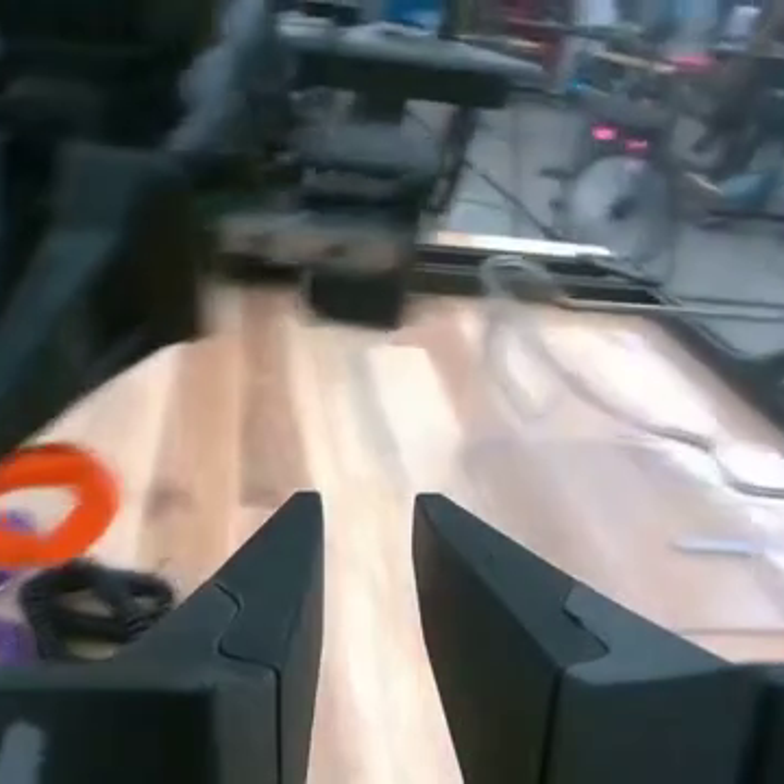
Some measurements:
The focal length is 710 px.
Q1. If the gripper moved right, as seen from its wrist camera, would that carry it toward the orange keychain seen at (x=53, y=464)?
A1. no

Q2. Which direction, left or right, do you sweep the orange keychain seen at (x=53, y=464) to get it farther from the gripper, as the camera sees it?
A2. left

